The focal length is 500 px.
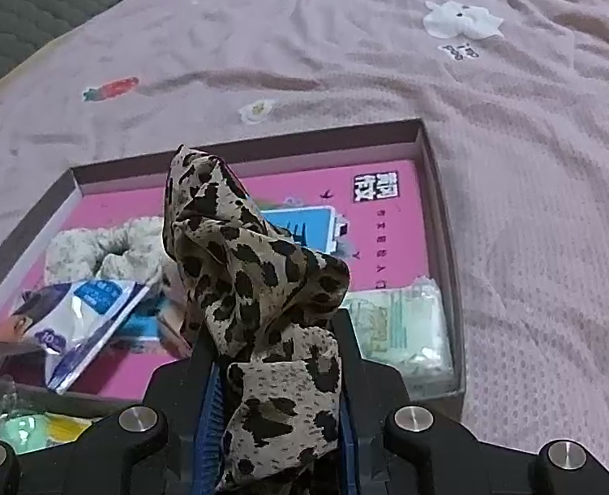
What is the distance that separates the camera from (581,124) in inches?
13.04

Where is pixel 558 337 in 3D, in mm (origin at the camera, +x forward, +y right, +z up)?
(219, 122, -46)

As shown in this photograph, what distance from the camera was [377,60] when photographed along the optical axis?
47.0 cm

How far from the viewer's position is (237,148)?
375 mm

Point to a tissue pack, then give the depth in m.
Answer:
[404, 323], 0.205 m

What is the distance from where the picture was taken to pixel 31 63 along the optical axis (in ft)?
2.501

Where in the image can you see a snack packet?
(83, 315)

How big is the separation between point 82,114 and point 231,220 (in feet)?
1.682

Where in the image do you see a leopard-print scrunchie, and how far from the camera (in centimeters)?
[258, 286], 9.4 centimeters

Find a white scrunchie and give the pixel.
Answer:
(104, 250)

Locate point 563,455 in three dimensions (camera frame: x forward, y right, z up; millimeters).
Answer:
(67, 41, -34)

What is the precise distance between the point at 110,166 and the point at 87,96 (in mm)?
237

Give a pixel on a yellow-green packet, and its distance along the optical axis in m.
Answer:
(27, 428), 0.193 m

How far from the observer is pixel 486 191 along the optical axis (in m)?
0.303

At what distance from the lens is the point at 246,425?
0.086m

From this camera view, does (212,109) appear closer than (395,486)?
No

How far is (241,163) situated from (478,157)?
17.6 centimetres

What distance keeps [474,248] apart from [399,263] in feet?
0.144

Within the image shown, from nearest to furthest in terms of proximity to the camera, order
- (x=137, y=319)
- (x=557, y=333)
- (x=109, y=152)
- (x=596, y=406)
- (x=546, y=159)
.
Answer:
(x=596, y=406)
(x=557, y=333)
(x=137, y=319)
(x=546, y=159)
(x=109, y=152)

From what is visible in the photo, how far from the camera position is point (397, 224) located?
303 mm

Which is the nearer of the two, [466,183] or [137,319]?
[137,319]

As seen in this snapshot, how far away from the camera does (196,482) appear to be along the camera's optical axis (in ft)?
0.229

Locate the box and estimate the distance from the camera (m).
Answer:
(440, 205), 0.269 m
